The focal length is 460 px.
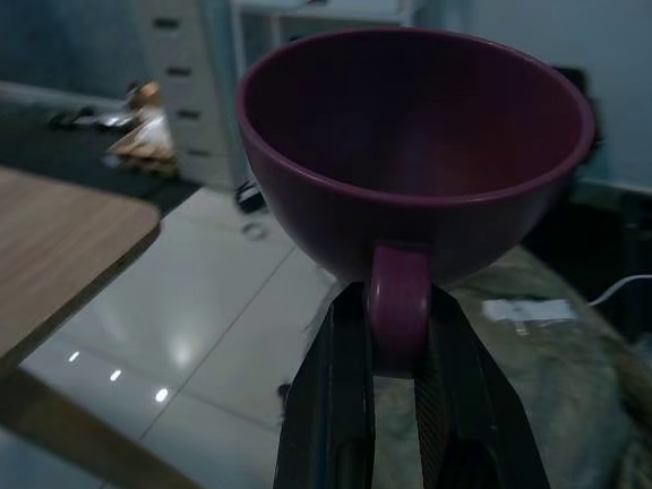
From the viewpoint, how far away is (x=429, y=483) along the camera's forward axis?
76 mm

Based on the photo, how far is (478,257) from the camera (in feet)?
0.34

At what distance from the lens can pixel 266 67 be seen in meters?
0.13

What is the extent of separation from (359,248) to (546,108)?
0.233ft

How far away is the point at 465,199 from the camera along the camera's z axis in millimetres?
83

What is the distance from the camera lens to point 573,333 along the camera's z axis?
57.5 centimetres

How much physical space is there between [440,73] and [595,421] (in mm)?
508

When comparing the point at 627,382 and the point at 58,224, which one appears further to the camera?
the point at 627,382

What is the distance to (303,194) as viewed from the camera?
0.09 metres

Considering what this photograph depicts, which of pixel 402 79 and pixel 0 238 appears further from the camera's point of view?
pixel 0 238

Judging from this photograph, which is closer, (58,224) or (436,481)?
(436,481)

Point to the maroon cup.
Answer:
(413, 156)

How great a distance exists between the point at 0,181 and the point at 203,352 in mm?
782

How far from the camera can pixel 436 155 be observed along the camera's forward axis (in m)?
0.17

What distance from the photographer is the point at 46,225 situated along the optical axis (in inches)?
14.70

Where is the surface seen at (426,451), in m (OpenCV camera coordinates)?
(0.018, 0.036, 0.080)

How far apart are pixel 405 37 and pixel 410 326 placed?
105 millimetres

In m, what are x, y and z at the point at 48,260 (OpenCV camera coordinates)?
(-0.201, 0.012, 0.335)
